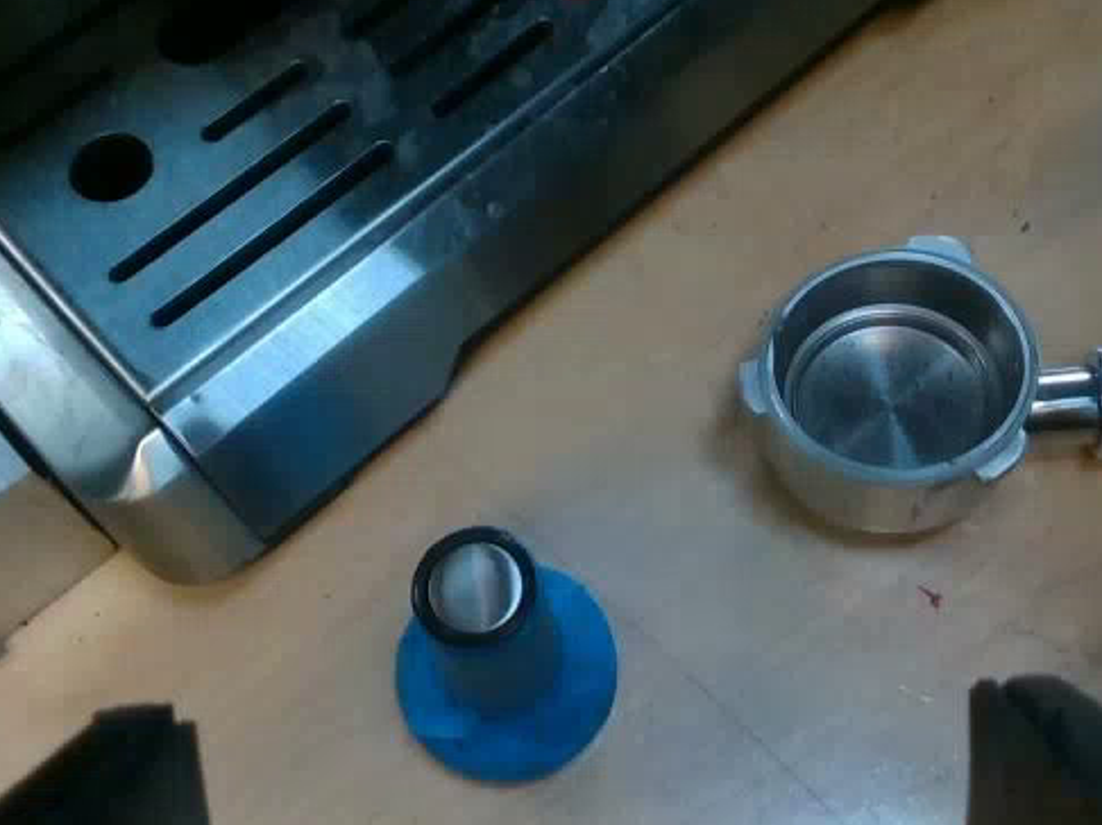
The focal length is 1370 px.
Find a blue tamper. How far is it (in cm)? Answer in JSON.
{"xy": [506, 647], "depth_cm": 25.8}
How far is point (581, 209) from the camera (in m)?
0.33
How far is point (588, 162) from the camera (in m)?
0.32
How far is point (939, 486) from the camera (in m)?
0.30
